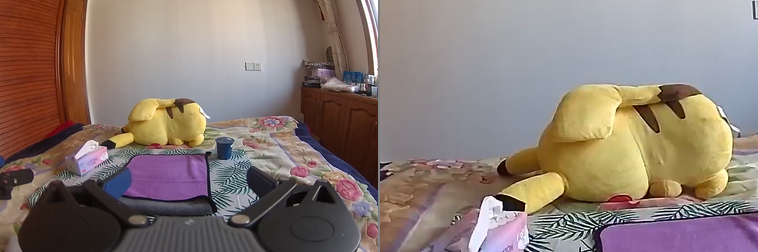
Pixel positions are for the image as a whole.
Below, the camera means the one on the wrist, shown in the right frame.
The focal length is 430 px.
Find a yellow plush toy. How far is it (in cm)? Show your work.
Location: (628, 152)
Opposite edges: (537, 143), (733, 143)
Span in the image = 733 − 537 = 196 px
True span ≈ 36.3 cm
Depth = focal length × true span / span in the image = 430 × 36.3 / 196 = 79.6 cm
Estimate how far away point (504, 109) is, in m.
1.734
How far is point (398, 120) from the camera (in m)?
1.750
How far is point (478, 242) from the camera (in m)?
0.461
